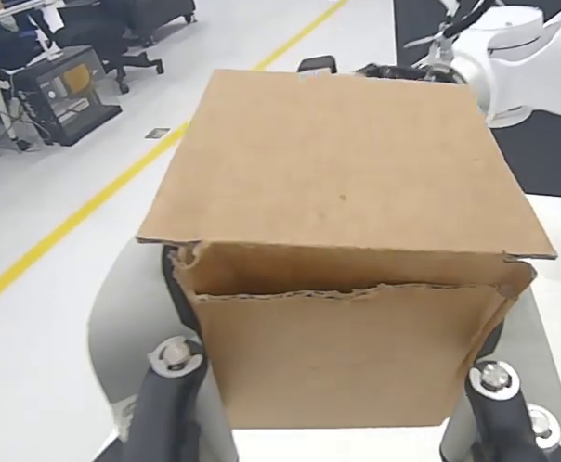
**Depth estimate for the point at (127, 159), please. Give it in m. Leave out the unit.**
2.53

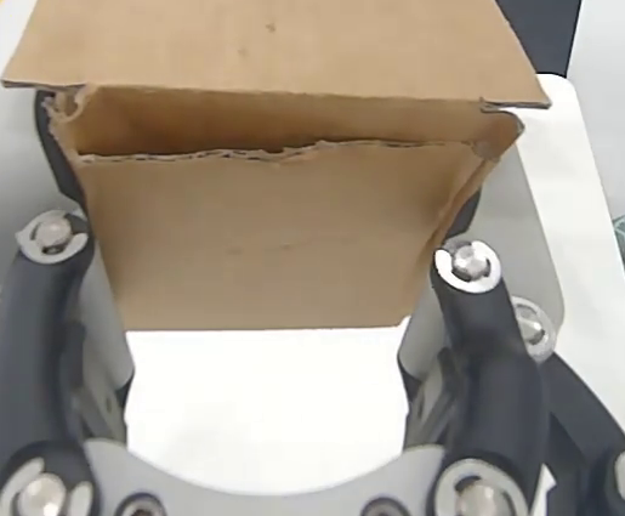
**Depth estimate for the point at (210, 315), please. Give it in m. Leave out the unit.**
0.14

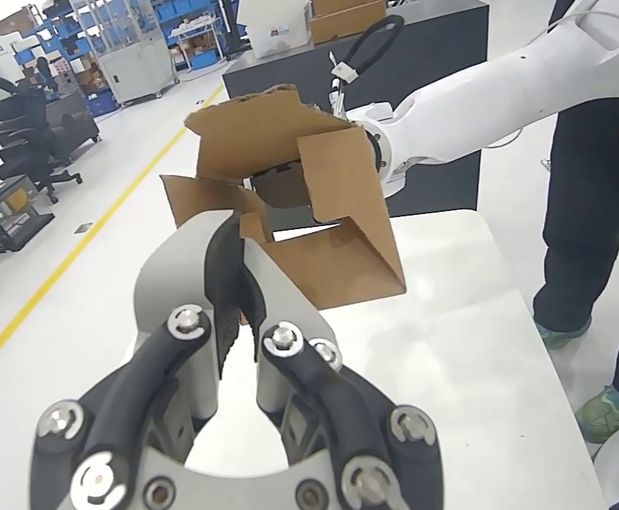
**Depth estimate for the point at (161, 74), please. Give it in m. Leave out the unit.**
5.50

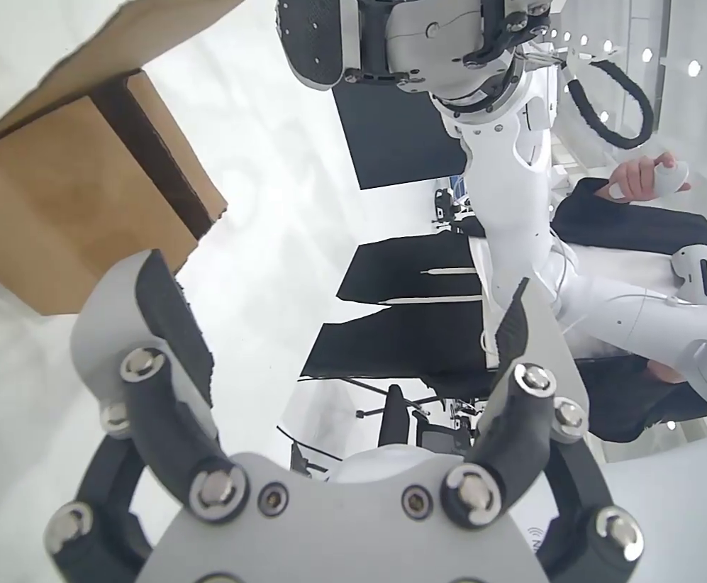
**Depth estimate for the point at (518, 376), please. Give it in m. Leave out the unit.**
0.08

